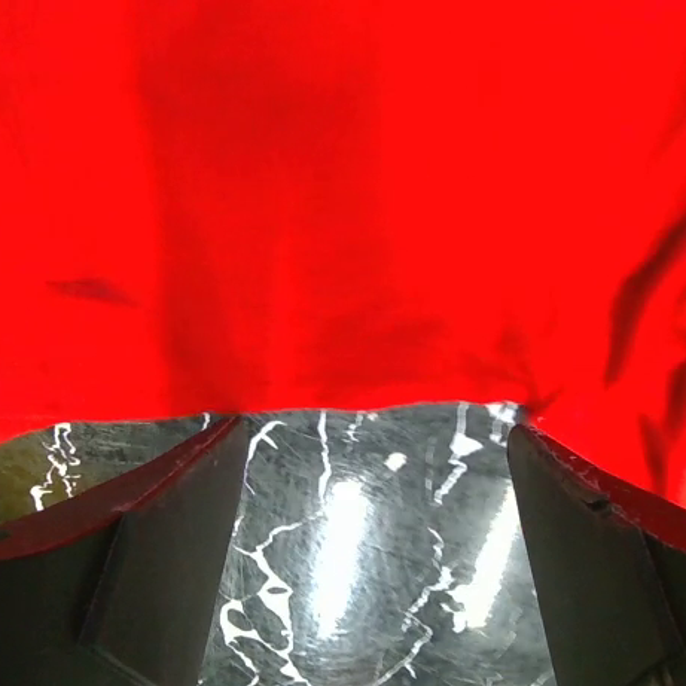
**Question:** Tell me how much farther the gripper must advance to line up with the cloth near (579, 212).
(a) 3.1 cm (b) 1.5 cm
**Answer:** a

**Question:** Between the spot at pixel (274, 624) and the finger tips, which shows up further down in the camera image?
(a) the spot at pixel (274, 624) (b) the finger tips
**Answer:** a

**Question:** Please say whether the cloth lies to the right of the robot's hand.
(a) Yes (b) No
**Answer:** a

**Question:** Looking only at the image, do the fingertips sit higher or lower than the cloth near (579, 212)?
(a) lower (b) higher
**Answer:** a

